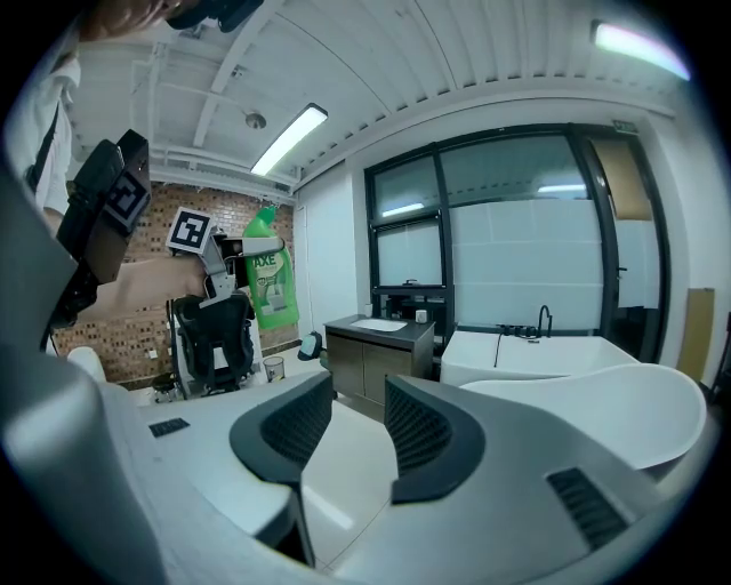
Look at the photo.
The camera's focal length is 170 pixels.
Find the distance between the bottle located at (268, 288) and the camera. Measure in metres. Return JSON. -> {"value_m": 0.29}
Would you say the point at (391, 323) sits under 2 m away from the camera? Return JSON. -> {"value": true}
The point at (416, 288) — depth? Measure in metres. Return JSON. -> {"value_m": 1.80}
